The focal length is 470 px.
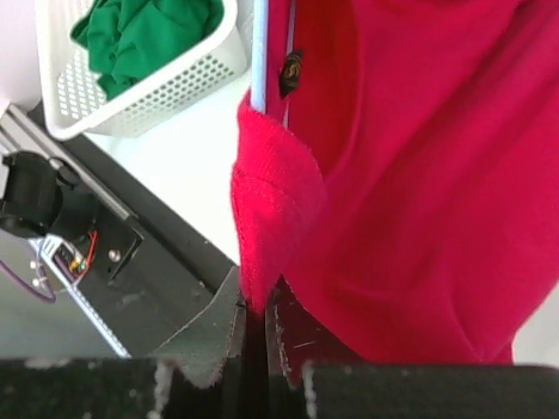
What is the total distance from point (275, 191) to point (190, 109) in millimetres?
497

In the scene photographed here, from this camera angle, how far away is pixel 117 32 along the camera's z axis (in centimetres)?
55.7

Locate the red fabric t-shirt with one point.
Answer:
(411, 142)

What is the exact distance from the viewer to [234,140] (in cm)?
54.4

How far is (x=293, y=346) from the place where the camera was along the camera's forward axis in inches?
3.22

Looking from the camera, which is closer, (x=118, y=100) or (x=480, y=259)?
(x=480, y=259)

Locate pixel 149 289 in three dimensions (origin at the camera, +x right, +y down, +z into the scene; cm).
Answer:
(-15.1, 9.3, 53.6)

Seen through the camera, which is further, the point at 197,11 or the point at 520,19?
the point at 197,11

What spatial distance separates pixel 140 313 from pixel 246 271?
456mm

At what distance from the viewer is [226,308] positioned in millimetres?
102

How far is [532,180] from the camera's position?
1.145ft

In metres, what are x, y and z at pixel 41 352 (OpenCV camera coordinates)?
(-0.308, 0.185, 0.584)

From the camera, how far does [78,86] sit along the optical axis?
599 mm

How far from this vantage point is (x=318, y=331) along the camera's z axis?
0.091m

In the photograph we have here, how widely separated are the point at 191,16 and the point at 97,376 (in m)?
0.566

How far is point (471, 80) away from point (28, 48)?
2.279 feet

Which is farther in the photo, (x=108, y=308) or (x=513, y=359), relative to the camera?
(x=108, y=308)

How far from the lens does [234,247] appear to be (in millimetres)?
507
